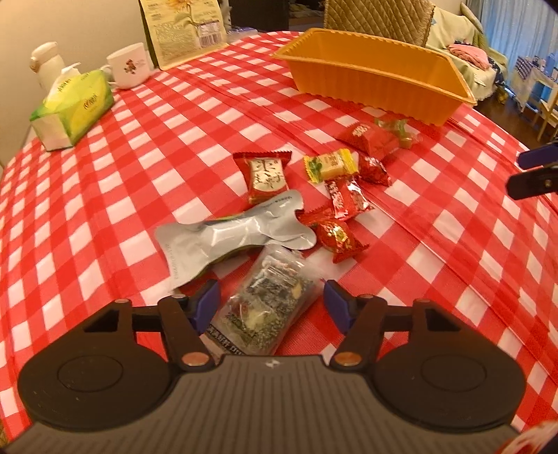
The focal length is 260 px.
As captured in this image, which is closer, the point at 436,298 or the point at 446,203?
the point at 436,298

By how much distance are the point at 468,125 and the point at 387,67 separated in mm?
184

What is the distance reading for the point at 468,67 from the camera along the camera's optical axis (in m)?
1.14

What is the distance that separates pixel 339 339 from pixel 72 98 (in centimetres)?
47.4

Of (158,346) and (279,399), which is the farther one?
(158,346)

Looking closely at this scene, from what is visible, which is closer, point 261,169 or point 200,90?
point 261,169

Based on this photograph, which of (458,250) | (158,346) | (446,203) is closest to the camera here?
(158,346)

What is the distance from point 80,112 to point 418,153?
487 millimetres

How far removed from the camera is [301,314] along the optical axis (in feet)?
0.51

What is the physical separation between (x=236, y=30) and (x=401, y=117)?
1.719 ft

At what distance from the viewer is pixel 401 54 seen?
0.36 meters

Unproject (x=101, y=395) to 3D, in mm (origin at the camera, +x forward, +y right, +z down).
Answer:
(39, -38, 39)

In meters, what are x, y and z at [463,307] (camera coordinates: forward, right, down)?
(0.150, 0.145, 0.065)

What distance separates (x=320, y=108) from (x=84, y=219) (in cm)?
31.3

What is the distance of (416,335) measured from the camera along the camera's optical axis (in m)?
0.07

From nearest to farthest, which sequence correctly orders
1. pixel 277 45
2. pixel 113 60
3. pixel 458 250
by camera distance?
pixel 458 250 → pixel 113 60 → pixel 277 45

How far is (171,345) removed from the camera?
6.5 cm

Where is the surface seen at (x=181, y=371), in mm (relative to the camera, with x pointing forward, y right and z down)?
(56, -23, 38)

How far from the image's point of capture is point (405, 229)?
0.637 feet

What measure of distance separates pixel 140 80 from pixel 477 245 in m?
0.60

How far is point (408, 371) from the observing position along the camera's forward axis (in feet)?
0.16

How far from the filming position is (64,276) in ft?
0.60

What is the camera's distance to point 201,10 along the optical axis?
0.45m
